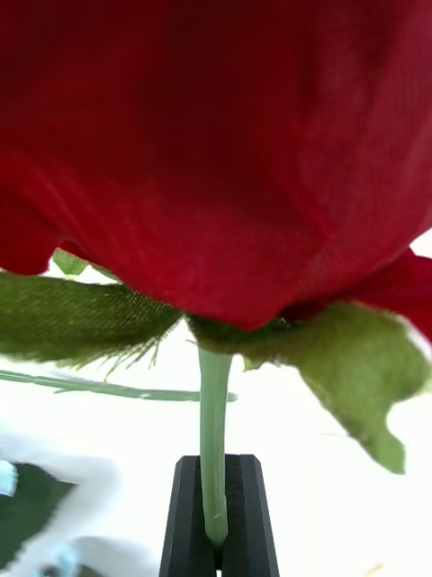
Measure how far the spot at pixel 283,495 and the spot at pixel 295,399 are from each other. I need it in m. About 0.078 m apart.
Relative to the spot at pixel 295,399, how far back does the spot at pixel 397,555 sit (m)? 0.036 m.
If I'm looking through this camera, how far away is the spot at pixel 353,517 (m)? Approximately 0.259 m.
